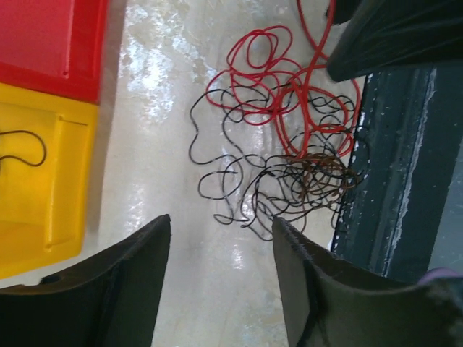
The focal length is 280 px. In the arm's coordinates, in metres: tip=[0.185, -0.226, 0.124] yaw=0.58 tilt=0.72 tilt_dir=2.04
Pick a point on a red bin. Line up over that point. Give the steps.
Red bin: pixel (51, 37)
Where the gripper would land: (213, 187)
Error right in the image: about -0.128 m
Error up in the image: about 0.121 m
Image right, in the arm's axes = (cos(yaw), sin(yaw)) = (cos(0.58), sin(0.58)) = (0.836, 0.548)
Image up, in the arm's axes = (-sin(yaw), cos(yaw)) = (-0.548, 0.836)
Move = error right * image right + error up * image up = -0.128 * (0.836, 0.548) + 0.121 * (-0.548, 0.836) = (-0.173, 0.031) m
Goal = tip + move = (0.185, -0.226) + (-0.173, 0.031) = (0.012, -0.195) m
Distance to move = sqrt((-0.173)^2 + 0.031^2) = 0.176 m
Lined up before moving (within 0.02 m)? 0.176 >= 0.02, so no
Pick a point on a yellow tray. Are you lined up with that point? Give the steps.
Yellow tray: pixel (65, 119)
Where the gripper would land: (213, 187)
Error right in the image: about -0.102 m
Error up in the image: about 0.056 m
Image right, in the arm's axes = (cos(yaw), sin(yaw)) = (cos(0.58), sin(0.58)) = (0.836, 0.548)
Image up, in the arm's axes = (-sin(yaw), cos(yaw)) = (-0.548, 0.836)
Move = error right * image right + error up * image up = -0.102 * (0.836, 0.548) + 0.056 * (-0.548, 0.836) = (-0.116, -0.009) m
Goal = tip + move = (0.185, -0.226) + (-0.116, -0.009) = (0.069, -0.235) m
Distance to move = sqrt((-0.116)^2 + (-0.009)^2) = 0.116 m
Lined up (within 0.02 m)? 0.116 >= 0.02, so no
